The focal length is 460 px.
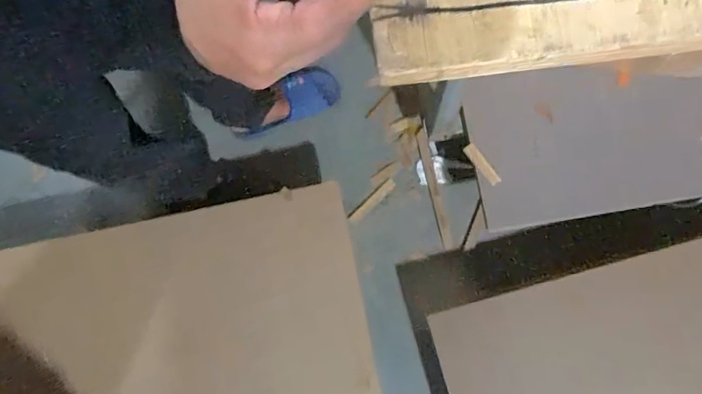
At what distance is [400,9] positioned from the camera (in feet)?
0.73

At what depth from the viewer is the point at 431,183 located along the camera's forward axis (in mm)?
1024

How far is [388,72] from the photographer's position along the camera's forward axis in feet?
0.72

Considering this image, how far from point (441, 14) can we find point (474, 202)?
80.7cm

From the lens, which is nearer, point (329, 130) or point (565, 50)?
point (565, 50)

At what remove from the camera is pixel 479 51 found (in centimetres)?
21.6

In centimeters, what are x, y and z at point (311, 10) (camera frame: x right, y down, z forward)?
(-1.7, -8.3, 20.8)

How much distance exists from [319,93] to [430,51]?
2.746 feet

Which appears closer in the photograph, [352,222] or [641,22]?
[641,22]

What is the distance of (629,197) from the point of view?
34.70 inches

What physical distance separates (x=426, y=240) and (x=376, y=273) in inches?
5.09

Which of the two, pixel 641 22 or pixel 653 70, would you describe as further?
pixel 653 70

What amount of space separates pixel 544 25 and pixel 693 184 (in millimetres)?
848

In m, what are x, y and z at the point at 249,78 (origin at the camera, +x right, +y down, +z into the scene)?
(-0.049, -0.058, 0.232)

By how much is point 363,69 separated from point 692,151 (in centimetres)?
69.4

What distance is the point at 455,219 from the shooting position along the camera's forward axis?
1002mm

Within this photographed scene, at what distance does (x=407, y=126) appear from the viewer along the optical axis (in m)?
1.04

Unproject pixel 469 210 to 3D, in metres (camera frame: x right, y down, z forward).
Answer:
(0.257, 0.030, 0.993)

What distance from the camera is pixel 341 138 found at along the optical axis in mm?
1067

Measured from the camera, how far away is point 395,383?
3.057ft

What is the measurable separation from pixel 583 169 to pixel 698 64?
0.28 metres
